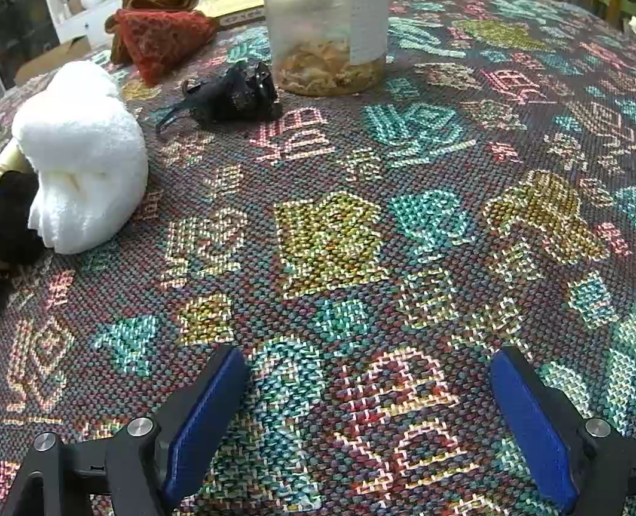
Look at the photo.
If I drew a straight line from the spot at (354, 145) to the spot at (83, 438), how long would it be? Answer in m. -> 0.182 m
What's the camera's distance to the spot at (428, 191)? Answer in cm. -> 15.7 cm
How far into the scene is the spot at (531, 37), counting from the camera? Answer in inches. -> 11.3 in
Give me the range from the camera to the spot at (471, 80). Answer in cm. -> 22.4 cm
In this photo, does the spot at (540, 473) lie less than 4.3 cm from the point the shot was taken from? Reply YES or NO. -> NO
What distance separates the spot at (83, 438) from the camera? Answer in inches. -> 4.2 in
